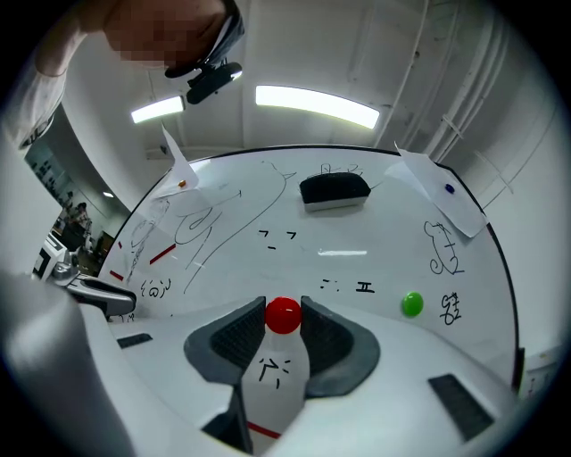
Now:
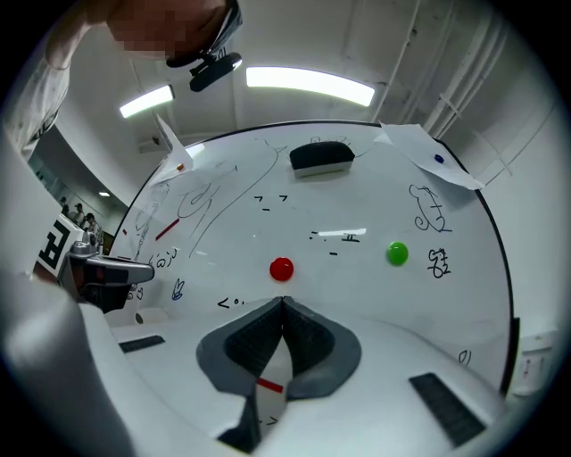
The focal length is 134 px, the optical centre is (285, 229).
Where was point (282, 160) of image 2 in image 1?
[290, 189]
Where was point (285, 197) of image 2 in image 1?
[293, 235]
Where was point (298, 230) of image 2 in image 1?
[307, 274]
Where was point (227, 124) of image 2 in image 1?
[234, 141]
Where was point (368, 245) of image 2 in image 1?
[382, 296]
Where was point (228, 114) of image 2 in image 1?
[236, 131]
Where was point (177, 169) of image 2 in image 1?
[179, 185]
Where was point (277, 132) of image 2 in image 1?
[285, 156]
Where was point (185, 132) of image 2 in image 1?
[193, 144]
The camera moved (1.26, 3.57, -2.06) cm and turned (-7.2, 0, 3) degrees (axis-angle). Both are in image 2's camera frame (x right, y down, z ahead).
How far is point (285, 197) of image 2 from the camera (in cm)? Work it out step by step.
In image 1: (293, 235)
Lens distortion: small
Corrected for the turn = (293, 235) rotated by (7.2, 0, -3) degrees = (293, 218)
Disparity in y = 218 - 197 = 21 px
Pixels from centre = 218 - 229 = -11 px
Depth = (focal length * move down - pixels from centre * move ahead) / disparity = (134 * 3.57 - (-11) * (-2.06)) / 21 = (478.38 - 22.66) / 21 = 455.72 / 21 = 21.7 cm
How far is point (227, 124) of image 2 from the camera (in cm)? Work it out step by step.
In image 1: (234, 141)
Lens distortion: too large to triangulate
Depth ≈ 193.4 cm
